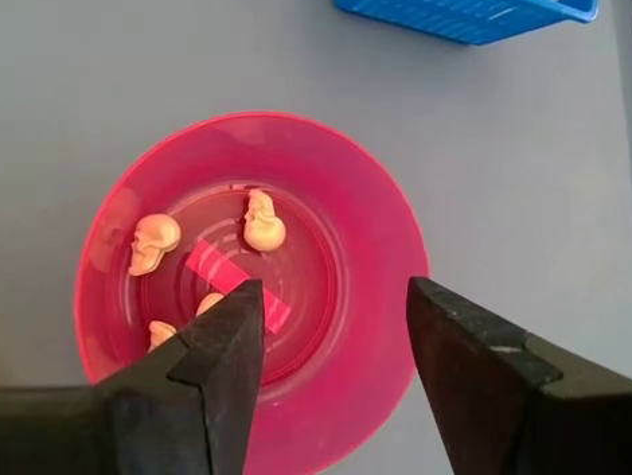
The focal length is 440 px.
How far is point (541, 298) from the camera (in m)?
0.237
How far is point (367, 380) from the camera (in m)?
0.167
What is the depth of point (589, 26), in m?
0.271
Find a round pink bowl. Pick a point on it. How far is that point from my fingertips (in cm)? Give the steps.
Where the fingertips would meet: pixel (338, 307), depth ≈ 10.9 cm
Round pink bowl: pixel (375, 246), depth ≈ 17.6 cm
Forward = object depth − fingertip depth = 17.6 − 10.9 = 6.7 cm
Right of the fingertips ≈ 2.1 cm
Down from the fingertips ≈ -1.3 cm
Distance = √(forward² + right² + down²) = √(6.7² + 2.1² + (-1.3)²) = 7.1 cm
